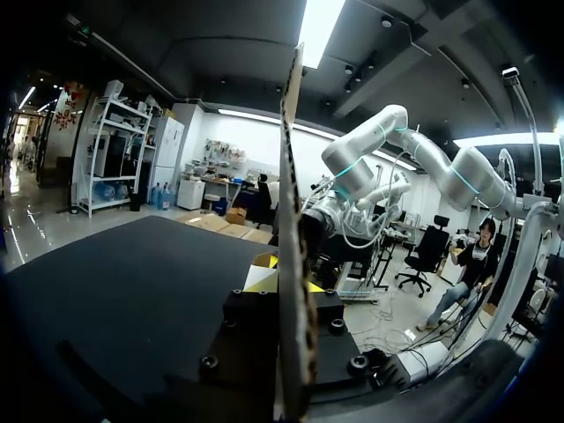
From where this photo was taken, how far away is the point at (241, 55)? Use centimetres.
274 centimetres
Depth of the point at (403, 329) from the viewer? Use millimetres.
1221 millimetres
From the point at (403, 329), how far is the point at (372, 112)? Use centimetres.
467 centimetres
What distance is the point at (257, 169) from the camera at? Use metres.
4.87 metres
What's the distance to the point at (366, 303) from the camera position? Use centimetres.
167 centimetres
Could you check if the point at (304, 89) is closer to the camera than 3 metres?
No
